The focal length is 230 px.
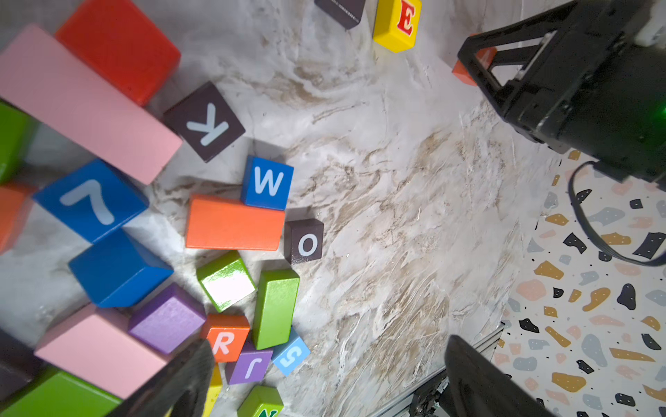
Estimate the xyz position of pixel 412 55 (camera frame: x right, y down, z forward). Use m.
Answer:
(0.076, -0.136, 0.212)

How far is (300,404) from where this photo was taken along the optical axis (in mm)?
264

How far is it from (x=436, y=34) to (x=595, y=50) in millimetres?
130

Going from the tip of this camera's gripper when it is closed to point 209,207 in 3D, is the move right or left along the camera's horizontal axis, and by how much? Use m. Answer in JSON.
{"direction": "left", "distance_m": 0.072}

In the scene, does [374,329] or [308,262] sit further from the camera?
[374,329]

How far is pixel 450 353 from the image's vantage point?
9.0 cm

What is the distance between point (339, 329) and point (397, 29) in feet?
0.879

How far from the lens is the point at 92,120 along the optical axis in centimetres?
10.4

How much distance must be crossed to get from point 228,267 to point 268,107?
104 mm

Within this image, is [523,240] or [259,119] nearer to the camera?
[259,119]

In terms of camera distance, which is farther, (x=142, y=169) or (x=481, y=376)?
(x=142, y=169)

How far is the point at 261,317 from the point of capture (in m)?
0.185

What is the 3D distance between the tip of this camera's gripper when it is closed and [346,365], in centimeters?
23.2

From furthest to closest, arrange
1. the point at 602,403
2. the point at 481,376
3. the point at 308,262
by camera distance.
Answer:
1. the point at 602,403
2. the point at 308,262
3. the point at 481,376

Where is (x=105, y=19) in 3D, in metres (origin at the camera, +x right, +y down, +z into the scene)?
(-0.085, -0.071, 0.089)

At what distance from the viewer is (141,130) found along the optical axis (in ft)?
0.374

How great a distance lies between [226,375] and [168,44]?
0.689ft

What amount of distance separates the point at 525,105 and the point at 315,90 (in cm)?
14.2

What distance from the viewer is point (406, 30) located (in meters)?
0.177

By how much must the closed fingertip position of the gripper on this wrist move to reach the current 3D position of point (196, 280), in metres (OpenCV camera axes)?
(-0.092, -0.009, 0.068)

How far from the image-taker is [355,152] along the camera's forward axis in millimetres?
207

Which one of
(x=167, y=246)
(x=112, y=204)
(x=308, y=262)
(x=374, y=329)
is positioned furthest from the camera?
(x=374, y=329)

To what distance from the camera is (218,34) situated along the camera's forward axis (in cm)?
13.2

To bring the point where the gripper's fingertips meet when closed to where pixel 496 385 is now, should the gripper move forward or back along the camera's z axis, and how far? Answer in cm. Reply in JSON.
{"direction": "back", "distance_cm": 2.7}

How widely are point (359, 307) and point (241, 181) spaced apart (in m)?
0.191

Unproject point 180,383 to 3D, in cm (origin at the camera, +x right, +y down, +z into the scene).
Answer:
(-4.8, 5.0, 7.5)

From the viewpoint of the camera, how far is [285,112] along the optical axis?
16.4 cm
